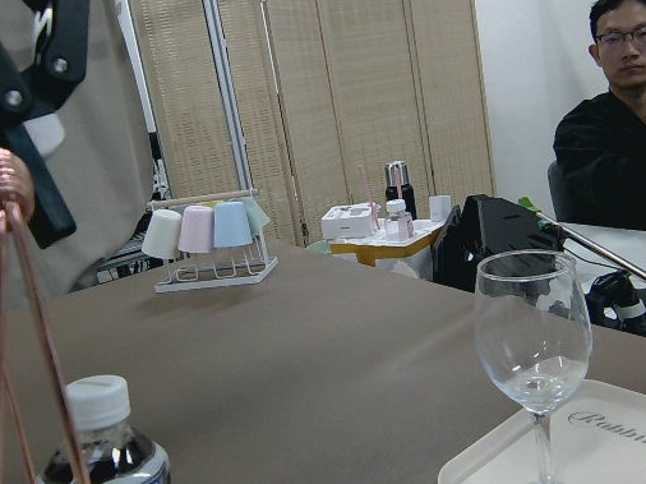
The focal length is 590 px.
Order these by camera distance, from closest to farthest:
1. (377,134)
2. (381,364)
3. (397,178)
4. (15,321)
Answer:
(381,364)
(15,321)
(397,178)
(377,134)

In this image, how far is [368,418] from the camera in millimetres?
622

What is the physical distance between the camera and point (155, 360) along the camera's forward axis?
874 mm

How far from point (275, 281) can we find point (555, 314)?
0.807 m

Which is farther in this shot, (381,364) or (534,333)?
(381,364)

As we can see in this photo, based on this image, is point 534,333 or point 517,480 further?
point 517,480

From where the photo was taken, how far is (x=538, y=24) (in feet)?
9.121

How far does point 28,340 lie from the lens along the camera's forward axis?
106.5 centimetres

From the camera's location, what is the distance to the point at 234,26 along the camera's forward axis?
73.80 inches

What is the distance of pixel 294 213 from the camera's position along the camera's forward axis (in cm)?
203.8

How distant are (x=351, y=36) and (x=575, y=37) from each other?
111.3cm

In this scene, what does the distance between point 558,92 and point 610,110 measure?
1327 mm

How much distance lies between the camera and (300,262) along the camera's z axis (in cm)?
124.5

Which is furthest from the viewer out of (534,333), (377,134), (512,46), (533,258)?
(512,46)

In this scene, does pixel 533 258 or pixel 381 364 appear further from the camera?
pixel 381 364

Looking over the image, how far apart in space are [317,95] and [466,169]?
2.796 feet

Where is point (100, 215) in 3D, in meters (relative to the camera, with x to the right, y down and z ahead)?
(-0.706, -0.086, 1.886)

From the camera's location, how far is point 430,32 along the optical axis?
2.460 metres

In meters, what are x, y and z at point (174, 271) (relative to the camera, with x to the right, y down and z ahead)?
(-0.328, 0.064, 1.315)

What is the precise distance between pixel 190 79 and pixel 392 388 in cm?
149.8

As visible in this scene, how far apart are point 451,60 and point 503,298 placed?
2348mm

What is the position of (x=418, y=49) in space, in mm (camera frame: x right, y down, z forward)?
(398, -808, 2434)

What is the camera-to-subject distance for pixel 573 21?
2622 millimetres
